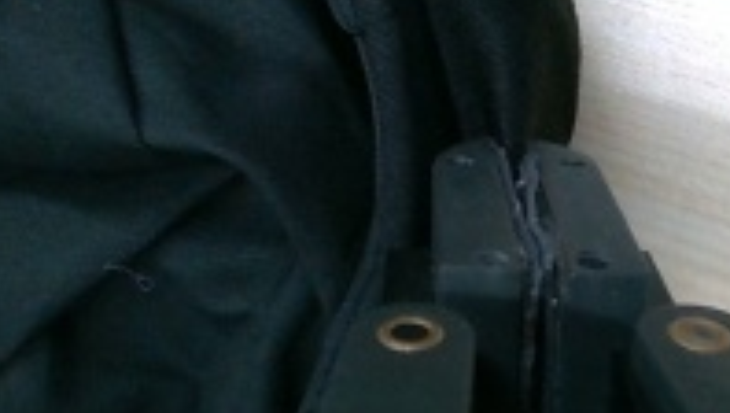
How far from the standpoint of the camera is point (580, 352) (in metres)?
0.078

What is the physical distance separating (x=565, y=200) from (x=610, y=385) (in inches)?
0.84

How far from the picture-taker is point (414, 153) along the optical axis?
4.31 inches

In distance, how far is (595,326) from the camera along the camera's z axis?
77 mm

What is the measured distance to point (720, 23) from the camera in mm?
144

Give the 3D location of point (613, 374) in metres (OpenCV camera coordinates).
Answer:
(0.024, 0.016, 0.078)

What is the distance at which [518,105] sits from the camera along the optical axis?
0.353 ft

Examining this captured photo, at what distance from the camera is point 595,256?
3.10 inches

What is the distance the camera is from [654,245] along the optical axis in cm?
14.6

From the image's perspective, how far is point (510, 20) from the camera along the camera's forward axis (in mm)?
105

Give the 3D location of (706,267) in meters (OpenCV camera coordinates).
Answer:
(0.062, 0.011, 0.142)

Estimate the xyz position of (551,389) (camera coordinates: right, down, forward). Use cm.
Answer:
(1.9, 1.8, 8.1)

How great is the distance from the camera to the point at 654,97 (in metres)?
0.149
